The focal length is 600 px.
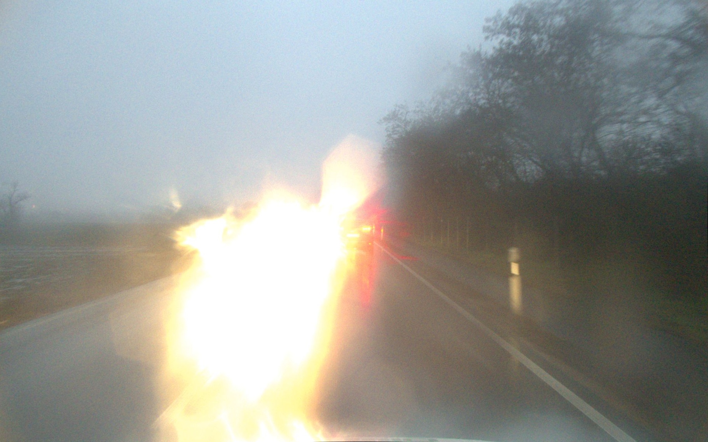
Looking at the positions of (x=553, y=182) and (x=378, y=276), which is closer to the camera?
(x=378, y=276)

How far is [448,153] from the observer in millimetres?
30391

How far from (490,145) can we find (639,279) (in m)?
11.3

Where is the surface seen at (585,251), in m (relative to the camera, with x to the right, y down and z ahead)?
(7.92, 1.15, 20.90)

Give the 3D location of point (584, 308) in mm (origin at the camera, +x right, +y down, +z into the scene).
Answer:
(4529, 1746, 12021)

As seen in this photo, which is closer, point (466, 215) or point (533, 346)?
point (533, 346)

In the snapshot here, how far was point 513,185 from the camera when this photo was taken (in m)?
28.0

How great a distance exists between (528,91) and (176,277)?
45.3 feet

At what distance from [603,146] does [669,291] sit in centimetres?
1003

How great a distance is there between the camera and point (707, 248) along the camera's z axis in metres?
14.1

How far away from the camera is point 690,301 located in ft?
44.0

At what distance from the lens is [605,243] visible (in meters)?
19.6

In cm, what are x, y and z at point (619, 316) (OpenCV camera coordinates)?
(506, 184, 1161)

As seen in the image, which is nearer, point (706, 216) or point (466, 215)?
point (706, 216)

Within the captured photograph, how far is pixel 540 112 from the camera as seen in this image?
2193 centimetres

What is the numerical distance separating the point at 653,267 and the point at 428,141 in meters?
16.2

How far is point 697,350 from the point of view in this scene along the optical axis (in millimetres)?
8799

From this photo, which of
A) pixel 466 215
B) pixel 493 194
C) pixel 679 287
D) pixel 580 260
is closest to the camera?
pixel 679 287

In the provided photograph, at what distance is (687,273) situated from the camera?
15.3 m

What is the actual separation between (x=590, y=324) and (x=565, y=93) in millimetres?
15140

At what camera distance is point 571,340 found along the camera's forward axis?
828cm

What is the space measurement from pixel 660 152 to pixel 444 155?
16.1m

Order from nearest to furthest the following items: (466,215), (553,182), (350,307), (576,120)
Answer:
(576,120), (350,307), (553,182), (466,215)
